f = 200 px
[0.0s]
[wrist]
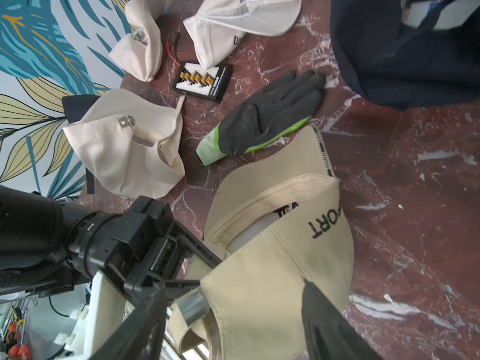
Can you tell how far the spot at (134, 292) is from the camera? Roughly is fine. Around 0.16 m.
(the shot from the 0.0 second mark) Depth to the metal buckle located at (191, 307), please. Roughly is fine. About 0.14 m from the camera.
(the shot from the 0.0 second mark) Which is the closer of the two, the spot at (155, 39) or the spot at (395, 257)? The nearer one is the spot at (395, 257).
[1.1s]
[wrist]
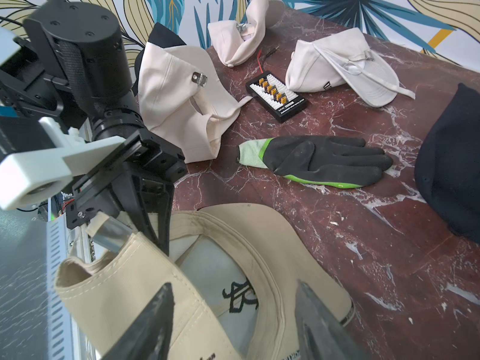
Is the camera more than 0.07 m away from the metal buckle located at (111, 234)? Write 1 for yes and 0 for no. 1
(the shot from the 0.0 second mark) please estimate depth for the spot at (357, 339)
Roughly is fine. 0.06 m or so.
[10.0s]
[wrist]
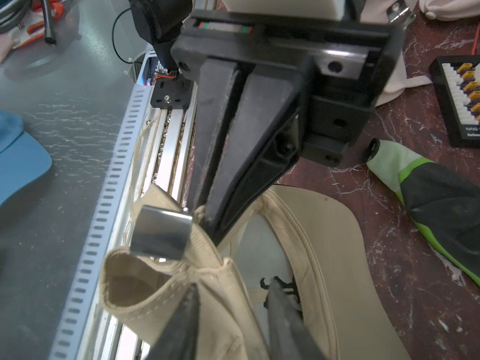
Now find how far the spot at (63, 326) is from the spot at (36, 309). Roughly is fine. The distance is about 0.05 m.
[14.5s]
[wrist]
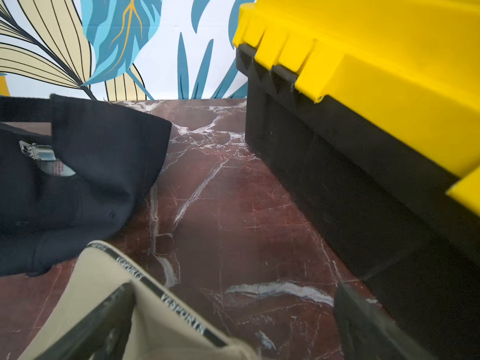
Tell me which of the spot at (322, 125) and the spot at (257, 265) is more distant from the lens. Probably the spot at (257, 265).
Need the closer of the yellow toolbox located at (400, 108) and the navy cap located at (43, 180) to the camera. The yellow toolbox is nearer the lens.
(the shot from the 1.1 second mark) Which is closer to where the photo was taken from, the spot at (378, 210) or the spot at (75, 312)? The closer one is the spot at (75, 312).
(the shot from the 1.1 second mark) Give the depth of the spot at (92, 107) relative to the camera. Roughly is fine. Close to 0.20 m.
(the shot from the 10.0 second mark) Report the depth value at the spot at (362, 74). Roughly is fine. The depth is 0.08 m.
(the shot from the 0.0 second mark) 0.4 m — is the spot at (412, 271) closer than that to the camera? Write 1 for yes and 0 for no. 1
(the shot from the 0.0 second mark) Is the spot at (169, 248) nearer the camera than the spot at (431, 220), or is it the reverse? It looks like the spot at (169, 248) is nearer.
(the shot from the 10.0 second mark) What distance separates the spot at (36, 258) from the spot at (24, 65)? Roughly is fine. Close to 0.43 m.
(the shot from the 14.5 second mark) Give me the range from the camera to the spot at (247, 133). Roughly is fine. The camera is 0.29 m from the spot at (247, 133).
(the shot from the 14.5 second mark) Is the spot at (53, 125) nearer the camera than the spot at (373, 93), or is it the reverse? It looks like the spot at (373, 93) is nearer.
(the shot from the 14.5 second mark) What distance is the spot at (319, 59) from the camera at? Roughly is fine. Approximately 0.13 m.
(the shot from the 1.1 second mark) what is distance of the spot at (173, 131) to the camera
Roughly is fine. Somewhere near 0.41 m.
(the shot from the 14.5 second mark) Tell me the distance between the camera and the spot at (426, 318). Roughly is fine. It's roughly 0.14 m from the lens.
